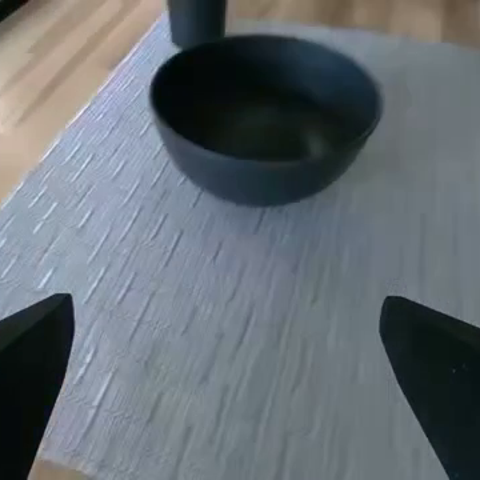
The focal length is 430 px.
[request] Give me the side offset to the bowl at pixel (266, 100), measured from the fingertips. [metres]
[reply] 0.045 metres to the right.
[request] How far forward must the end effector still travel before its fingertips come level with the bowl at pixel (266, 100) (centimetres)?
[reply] About 27.3 centimetres.
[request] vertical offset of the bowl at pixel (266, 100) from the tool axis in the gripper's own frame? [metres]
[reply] 0.046 metres up.
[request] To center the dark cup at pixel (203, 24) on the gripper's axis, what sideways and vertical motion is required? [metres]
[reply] 0.005 metres to the left and 0.117 metres up.
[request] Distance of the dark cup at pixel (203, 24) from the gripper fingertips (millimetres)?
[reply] About 415 millimetres.
